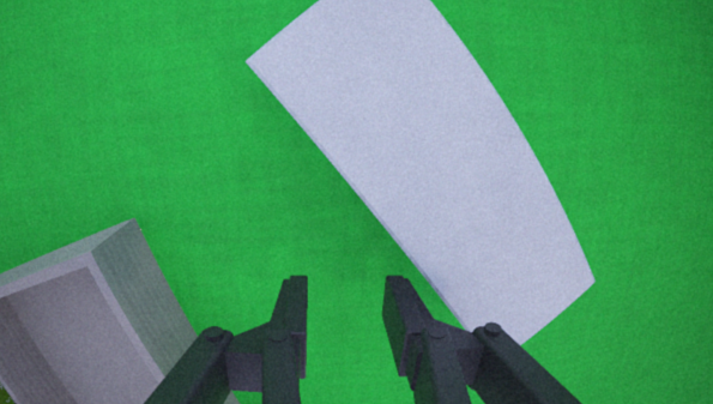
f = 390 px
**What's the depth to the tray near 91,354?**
13.1cm

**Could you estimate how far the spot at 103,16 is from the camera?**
9.9cm

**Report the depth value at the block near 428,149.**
9.2cm

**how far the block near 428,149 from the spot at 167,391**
7.8cm

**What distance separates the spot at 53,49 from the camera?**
9.9cm

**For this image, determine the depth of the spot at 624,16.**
11.8cm

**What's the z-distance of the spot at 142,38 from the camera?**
10.4cm

